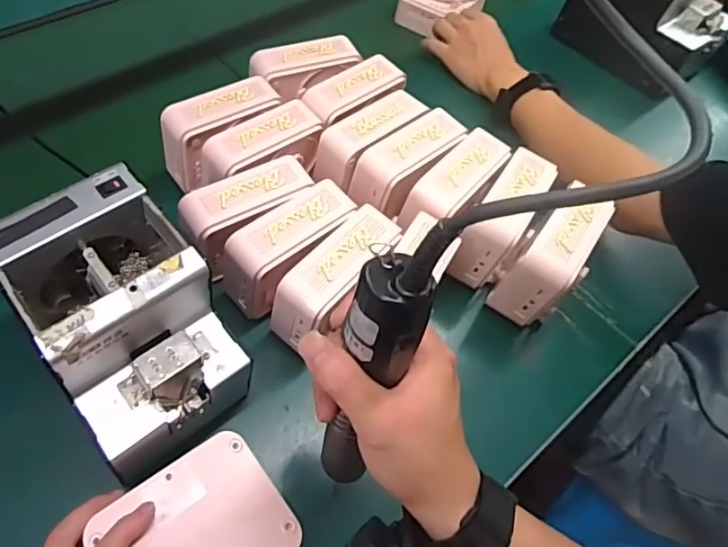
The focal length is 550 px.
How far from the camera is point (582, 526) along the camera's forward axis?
96.1 cm

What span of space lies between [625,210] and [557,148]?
14.5cm

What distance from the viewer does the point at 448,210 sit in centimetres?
52.2

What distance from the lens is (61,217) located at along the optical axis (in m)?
0.364

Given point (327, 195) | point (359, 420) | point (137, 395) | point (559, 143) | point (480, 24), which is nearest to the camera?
point (359, 420)

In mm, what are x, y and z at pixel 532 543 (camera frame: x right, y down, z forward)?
(91, 151, 343)

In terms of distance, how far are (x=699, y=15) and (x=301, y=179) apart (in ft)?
2.018

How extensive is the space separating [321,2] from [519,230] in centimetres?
55.0

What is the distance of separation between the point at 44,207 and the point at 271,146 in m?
0.227

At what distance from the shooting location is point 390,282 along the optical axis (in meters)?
0.268

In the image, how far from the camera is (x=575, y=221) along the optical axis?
0.534 meters

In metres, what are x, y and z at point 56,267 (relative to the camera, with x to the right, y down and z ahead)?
(-0.236, -0.004, 0.386)

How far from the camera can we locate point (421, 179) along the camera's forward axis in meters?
0.532

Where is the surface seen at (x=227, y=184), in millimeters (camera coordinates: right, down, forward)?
(-125, -81, 480)

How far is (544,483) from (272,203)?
2.515 feet

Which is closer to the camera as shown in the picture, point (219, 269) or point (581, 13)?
point (219, 269)

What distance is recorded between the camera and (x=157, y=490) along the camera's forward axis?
374 mm

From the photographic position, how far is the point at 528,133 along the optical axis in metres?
0.703

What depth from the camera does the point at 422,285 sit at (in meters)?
0.263

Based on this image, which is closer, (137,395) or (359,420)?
(359,420)

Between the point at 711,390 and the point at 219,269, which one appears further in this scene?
the point at 711,390

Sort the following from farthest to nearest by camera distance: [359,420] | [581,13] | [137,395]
[581,13]
[137,395]
[359,420]

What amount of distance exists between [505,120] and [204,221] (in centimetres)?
43.5
